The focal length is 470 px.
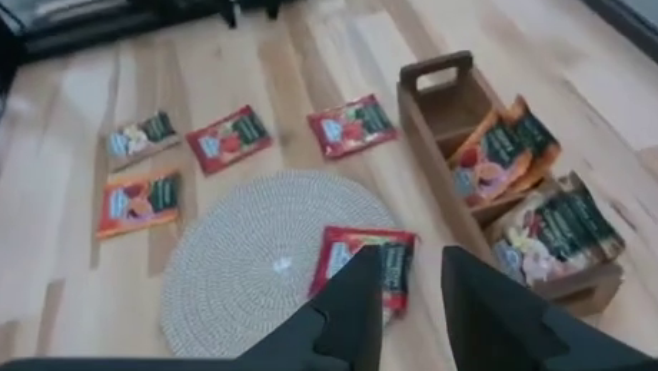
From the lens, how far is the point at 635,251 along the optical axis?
0.335 metres

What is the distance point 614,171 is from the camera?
0.383 metres

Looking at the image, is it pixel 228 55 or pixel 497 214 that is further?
pixel 228 55

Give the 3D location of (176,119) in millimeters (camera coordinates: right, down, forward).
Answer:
(-168, -73, 532)

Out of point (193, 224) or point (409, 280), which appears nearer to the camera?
point (409, 280)

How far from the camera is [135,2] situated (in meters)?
0.634

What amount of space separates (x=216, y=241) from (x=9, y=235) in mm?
214

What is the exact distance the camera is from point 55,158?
0.524 metres

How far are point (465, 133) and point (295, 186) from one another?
15.9 centimetres

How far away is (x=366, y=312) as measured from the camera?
72 millimetres

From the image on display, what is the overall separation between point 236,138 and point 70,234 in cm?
17.7

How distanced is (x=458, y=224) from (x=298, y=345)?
1.011 feet

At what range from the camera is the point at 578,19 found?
523 mm

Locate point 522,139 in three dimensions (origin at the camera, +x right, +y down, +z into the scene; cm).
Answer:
(14.6, -3.4, 33.7)

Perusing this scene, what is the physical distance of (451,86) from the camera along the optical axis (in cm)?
43.8

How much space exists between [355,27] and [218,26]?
0.194 metres

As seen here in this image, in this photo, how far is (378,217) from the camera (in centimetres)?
39.1

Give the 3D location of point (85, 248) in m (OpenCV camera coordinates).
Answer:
(-0.218, 0.057, 0.436)

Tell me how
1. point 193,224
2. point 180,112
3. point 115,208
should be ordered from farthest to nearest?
point 180,112, point 115,208, point 193,224

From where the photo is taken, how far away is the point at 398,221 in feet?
1.289

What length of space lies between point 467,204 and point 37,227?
0.400 meters

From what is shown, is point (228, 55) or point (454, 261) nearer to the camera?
point (454, 261)

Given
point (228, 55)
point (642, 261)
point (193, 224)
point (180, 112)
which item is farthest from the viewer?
point (228, 55)
